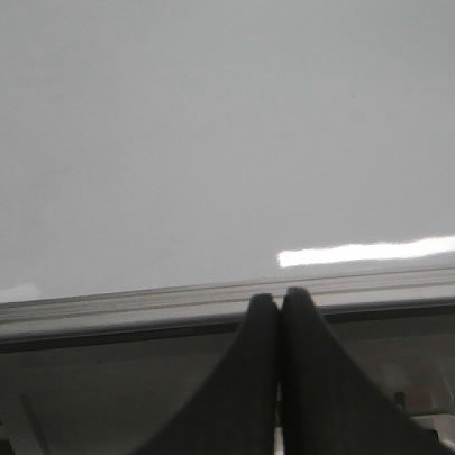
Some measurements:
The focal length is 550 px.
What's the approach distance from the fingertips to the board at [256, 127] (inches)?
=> Approx. 8.0 inches.
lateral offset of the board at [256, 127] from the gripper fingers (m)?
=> Left by 0.012 meters.
